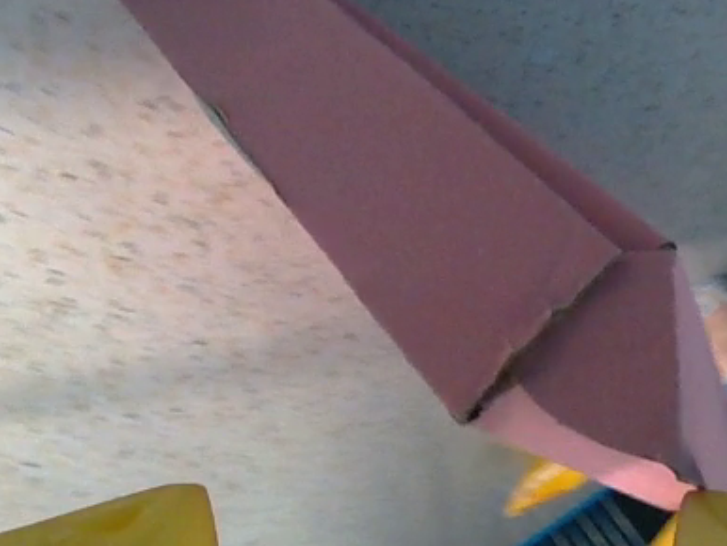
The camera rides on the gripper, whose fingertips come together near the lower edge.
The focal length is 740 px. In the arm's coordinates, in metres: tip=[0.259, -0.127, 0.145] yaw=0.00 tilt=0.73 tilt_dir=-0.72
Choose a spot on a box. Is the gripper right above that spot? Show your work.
Box: at (396, 185)
Where the gripper would land: (105, 9)
Error right in the image ~ 0.018 m
Error up in the image ~ 0.017 m (measured parallel to the ground, though from here the point appears below the landing spot)
Image right, in the arm's axes = (cos(yaw), sin(yaw)) = (cos(0.00), sin(0.00)) = (1.000, 0.000)
Image up, in the arm's axes = (-sin(yaw), cos(yaw)) = (0.000, 1.000)
Move = error right * image right + error up * image up = 0.018 * (1.000, 0.000) + 0.017 * (0.000, 1.000) = (0.018, 0.017) m
Target = tip + move = (0.259, -0.127) + (0.018, 0.017) = (0.277, -0.110) m
Length of the move = sqrt(0.018**2 + 0.017**2) = 0.025 m
Lined up (within 0.02 m)? 0.025 >= 0.02, so no
